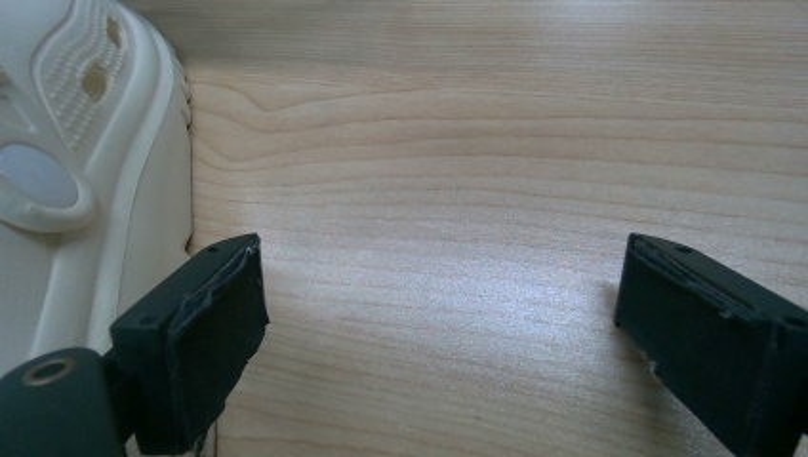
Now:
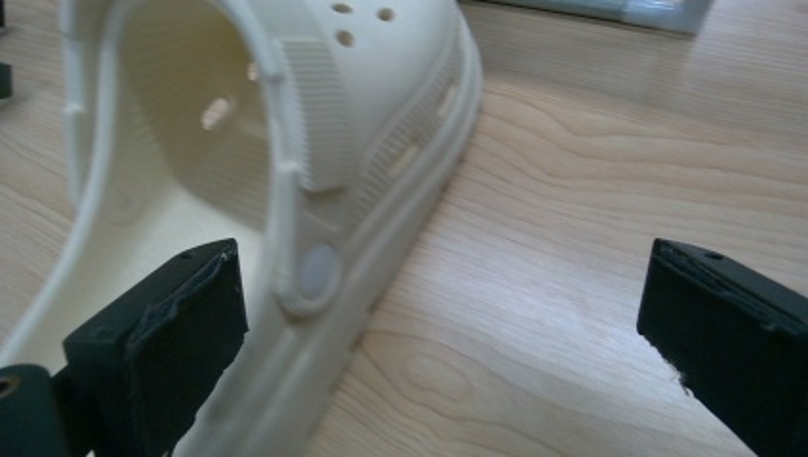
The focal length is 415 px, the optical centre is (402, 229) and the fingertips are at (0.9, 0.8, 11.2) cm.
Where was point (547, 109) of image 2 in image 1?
[244, 88]
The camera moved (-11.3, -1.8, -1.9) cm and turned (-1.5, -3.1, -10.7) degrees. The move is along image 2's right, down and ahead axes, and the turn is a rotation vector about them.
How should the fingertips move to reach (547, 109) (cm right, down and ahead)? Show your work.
In image 1: (244, 88)
Lens distortion: small
Without the rotation = (244, 88) rotated by (1.5, 3.1, 10.7) degrees = (297, 54)
Disparity in x = 297 - 547 = -250 px
Pixels from centre = 297 - 402 = -105 px
Depth = (focal length * move right - pixels from centre * move ahead) / disparity = (415 * (-11.3) - (-105) * (-1.9)) / (-250) = (-4689.5 - 199.5) / (-250) = -4889 / (-250) = 19.6 cm
Right of the camera = (x - centre x) * depth / focal length = (547 - 402) * 19.6 / 415 = 6.8 cm
Down from the camera = (y - centre y) * depth / focal length = (109 - 229) * 19.6 / 415 = -5.7 cm
Offset = (right, down, depth) - fingertips = (6.8, -5.7, 19.6) - (0.9, 0.8, 11.2) = (5.9, -6.5, 8.4) cm
Between the fingers? no
